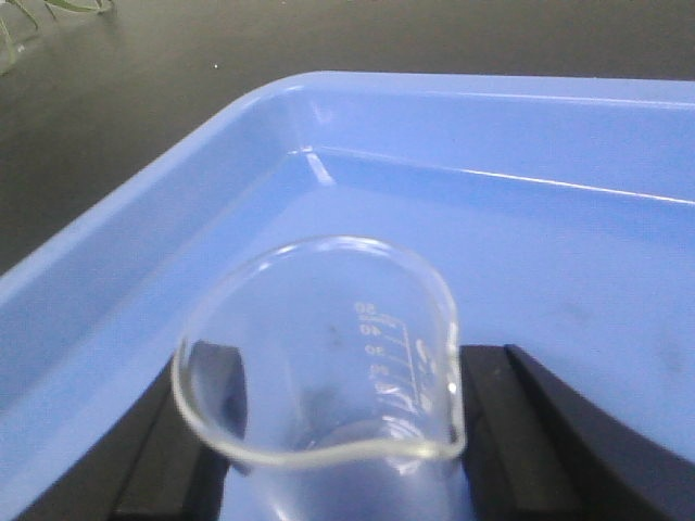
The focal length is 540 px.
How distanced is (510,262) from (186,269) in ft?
0.414

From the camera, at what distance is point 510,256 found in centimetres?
17.7

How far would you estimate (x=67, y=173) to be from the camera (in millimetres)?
330

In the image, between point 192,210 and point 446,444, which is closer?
point 446,444

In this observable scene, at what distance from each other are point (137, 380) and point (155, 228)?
0.063 metres

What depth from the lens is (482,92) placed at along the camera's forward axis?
20.0 centimetres

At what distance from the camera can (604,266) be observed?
0.164 m

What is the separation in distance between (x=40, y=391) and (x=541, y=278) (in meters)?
0.172

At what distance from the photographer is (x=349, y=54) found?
35.4 cm

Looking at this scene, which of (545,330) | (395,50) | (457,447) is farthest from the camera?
(395,50)

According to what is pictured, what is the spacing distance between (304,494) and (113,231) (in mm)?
151

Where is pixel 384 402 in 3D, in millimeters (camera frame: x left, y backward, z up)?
(-10, -139, -41)

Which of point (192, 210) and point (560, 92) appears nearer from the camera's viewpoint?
point (560, 92)

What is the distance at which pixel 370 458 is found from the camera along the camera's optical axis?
0.089 m

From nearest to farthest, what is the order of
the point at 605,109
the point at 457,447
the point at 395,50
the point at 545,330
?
1. the point at 457,447
2. the point at 545,330
3. the point at 605,109
4. the point at 395,50

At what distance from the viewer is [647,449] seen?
2.94 inches

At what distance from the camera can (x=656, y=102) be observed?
0.167m

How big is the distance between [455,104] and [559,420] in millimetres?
147

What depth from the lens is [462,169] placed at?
215 mm

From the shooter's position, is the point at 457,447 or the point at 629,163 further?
the point at 629,163

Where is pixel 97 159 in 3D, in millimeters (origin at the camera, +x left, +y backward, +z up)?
(154, -334, 52)

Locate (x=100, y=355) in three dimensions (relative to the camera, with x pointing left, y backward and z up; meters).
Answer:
(0.088, -0.195, -0.041)
